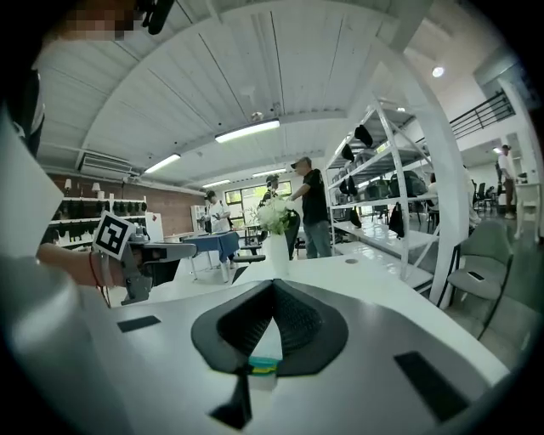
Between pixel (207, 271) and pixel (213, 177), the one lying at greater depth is pixel (213, 177).
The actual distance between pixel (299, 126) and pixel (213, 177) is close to 3.29m.
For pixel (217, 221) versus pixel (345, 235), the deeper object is pixel (345, 235).
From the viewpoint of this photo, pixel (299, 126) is 2.48m away.
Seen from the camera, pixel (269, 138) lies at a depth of 2.88m.
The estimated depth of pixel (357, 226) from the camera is 1.49m.
